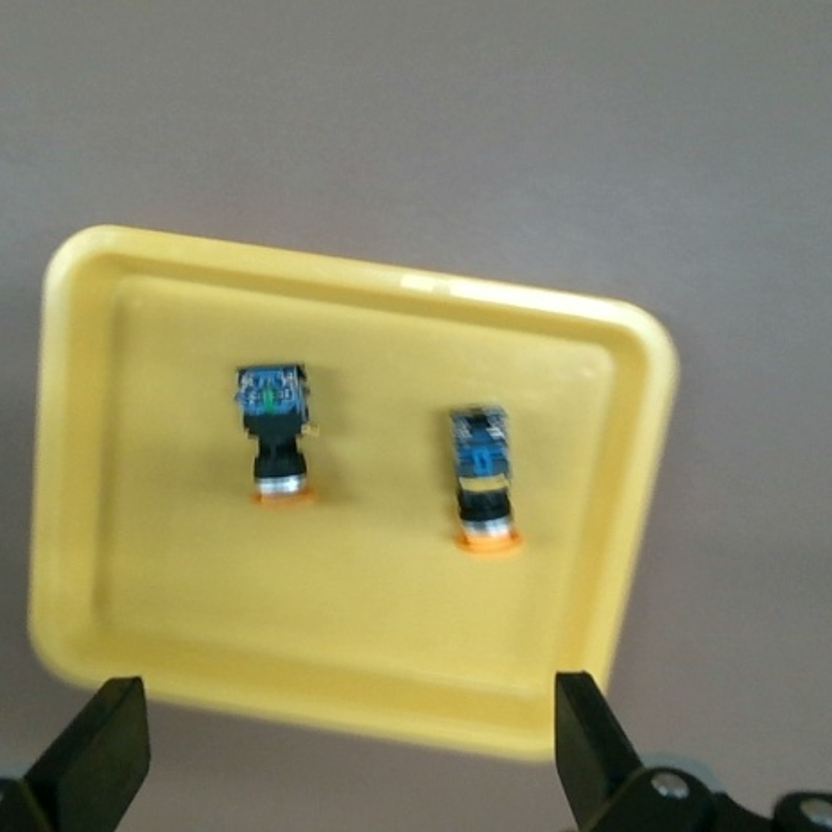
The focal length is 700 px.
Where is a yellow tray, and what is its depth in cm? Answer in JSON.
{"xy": [339, 610], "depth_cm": 41.9}
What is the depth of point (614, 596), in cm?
38.2
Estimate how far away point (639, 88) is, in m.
0.35
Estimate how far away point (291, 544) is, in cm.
41.3
